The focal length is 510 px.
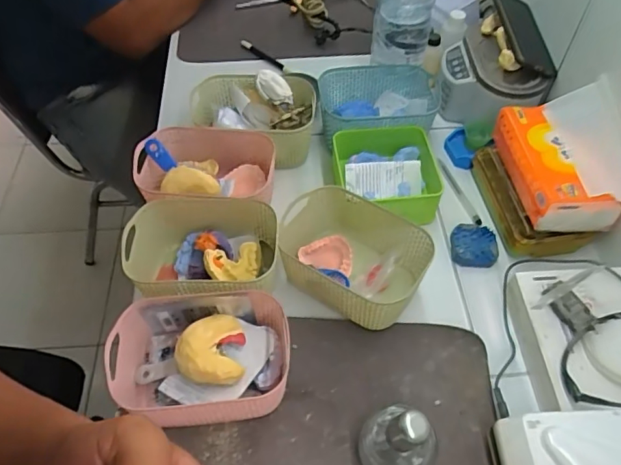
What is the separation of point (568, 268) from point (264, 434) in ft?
1.279

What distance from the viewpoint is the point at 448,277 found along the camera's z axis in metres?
0.686

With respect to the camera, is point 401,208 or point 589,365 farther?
point 401,208

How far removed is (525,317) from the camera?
1.886ft

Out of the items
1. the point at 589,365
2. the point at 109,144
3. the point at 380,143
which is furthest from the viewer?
the point at 109,144

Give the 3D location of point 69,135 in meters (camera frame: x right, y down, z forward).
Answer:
(-0.538, -0.217, 1.161)

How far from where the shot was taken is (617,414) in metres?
0.475

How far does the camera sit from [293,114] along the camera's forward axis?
71.9 cm

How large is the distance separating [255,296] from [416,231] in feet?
0.675

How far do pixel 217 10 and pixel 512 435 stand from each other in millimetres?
888

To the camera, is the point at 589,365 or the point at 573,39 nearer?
the point at 589,365

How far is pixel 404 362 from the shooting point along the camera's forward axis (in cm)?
57.6

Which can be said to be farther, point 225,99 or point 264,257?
point 225,99

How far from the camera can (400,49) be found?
786mm

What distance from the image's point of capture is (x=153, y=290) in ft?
1.824

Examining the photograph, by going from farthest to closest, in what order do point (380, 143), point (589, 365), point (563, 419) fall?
point (380, 143) → point (589, 365) → point (563, 419)

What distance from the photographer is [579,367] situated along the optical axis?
526 mm

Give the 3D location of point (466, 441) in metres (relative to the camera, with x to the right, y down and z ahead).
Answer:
(0.160, 0.216, 0.521)

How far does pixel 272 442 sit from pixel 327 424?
0.059 meters

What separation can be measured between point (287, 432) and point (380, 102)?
519mm

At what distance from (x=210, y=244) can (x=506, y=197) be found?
385 mm

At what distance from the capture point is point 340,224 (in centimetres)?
65.4

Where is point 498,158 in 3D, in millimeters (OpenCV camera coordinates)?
(255, -101, 686)
